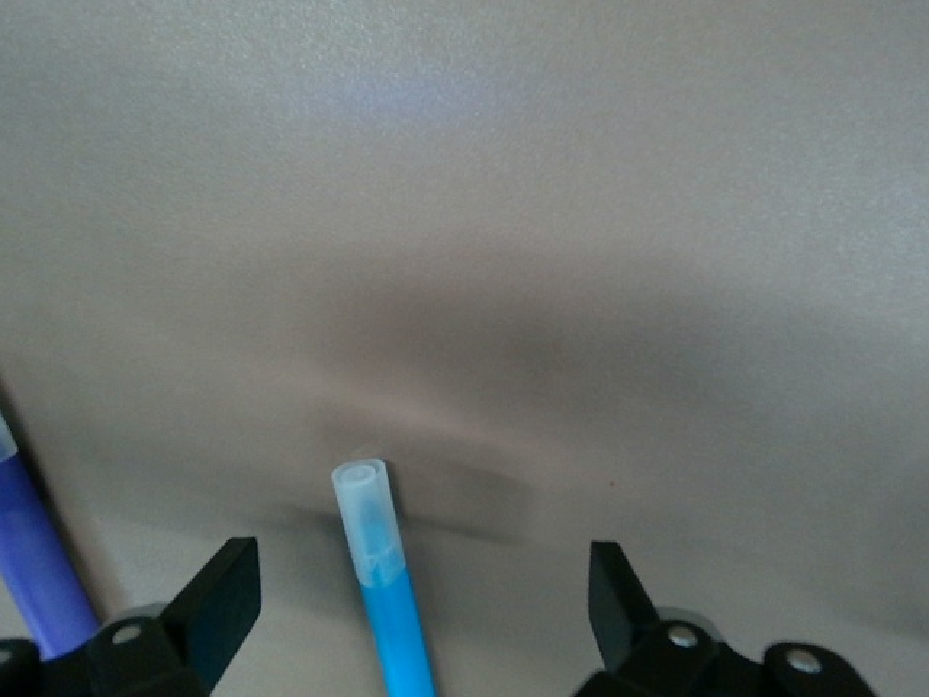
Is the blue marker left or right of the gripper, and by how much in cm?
Left by 1.4 cm.
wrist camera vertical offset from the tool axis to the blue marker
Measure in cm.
Down by 1.4 cm.
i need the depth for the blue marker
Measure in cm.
16.8 cm.
